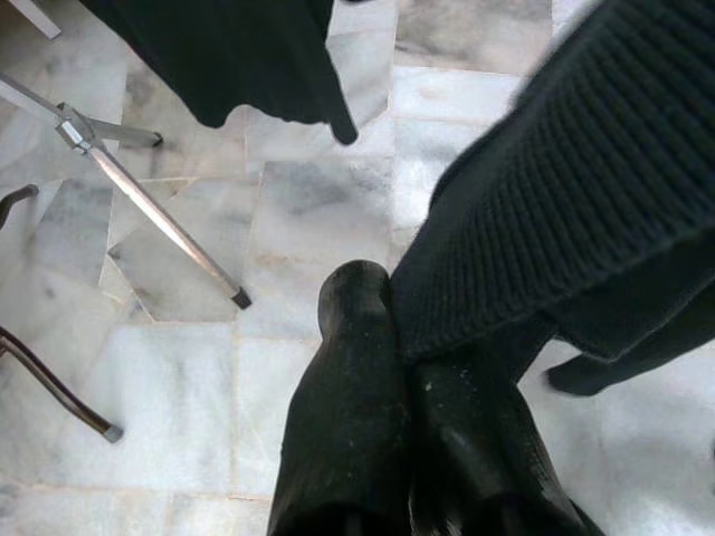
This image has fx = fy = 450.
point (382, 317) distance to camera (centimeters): 7.0
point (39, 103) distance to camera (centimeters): 57.3
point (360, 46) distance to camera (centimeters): 93.2
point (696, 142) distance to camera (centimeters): 6.0
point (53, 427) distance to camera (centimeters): 80.9
